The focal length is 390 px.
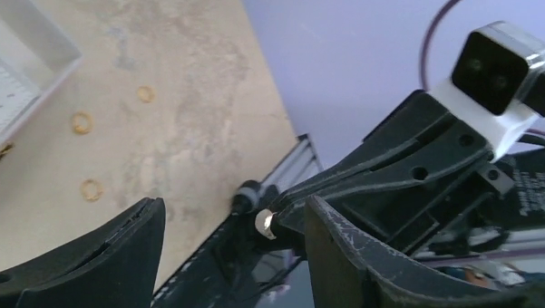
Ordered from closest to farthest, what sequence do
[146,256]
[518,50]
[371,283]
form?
[371,283], [146,256], [518,50]

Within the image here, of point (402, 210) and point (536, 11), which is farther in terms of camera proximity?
point (536, 11)

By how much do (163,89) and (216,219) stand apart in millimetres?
191

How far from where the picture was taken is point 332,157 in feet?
2.759

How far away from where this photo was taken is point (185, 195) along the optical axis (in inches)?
19.59

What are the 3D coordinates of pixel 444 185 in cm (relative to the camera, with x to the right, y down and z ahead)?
(9.5, 1.7, 22.2)

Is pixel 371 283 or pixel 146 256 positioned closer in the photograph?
pixel 371 283

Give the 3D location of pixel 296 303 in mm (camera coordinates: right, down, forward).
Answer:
(38, 245, 654)

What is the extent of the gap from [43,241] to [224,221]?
256 mm

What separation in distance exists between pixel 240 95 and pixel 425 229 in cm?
48.0

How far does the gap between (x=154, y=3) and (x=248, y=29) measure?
245mm

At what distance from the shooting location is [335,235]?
103 millimetres

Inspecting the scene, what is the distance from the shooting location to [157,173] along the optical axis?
46.4cm

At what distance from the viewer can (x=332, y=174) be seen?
0.202 metres

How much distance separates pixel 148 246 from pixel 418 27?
66.7cm

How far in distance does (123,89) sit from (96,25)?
0.256 ft

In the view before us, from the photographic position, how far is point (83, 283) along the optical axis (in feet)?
0.250

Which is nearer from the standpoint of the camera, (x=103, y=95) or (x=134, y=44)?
(x=103, y=95)

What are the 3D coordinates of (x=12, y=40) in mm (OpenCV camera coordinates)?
(-214, -93, 303)

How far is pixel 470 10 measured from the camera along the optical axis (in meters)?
0.633

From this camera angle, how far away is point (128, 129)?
0.440 metres

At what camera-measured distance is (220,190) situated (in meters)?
0.560

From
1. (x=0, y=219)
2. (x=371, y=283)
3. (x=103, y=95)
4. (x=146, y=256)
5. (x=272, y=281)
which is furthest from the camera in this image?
(x=272, y=281)
